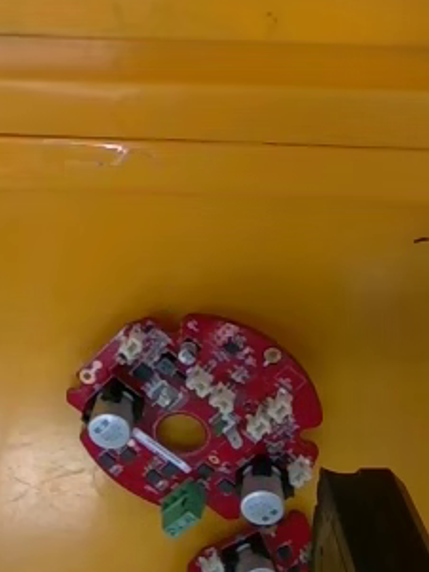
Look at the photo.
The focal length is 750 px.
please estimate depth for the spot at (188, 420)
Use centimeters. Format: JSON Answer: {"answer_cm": 30.0}
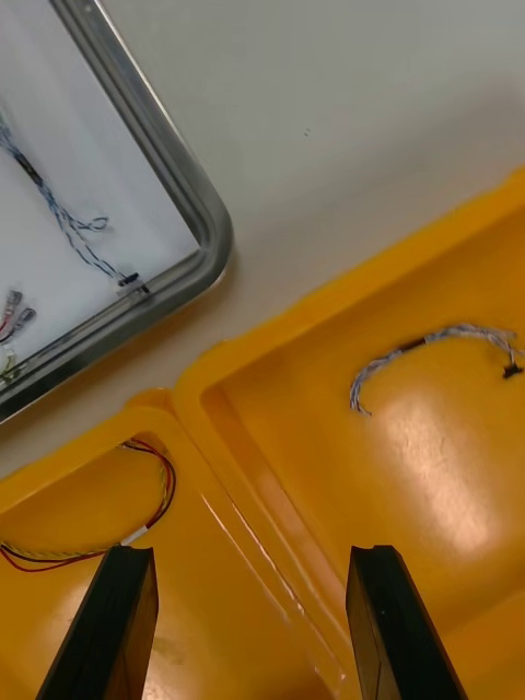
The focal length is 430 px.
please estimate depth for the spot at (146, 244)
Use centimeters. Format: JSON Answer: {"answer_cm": 28.9}
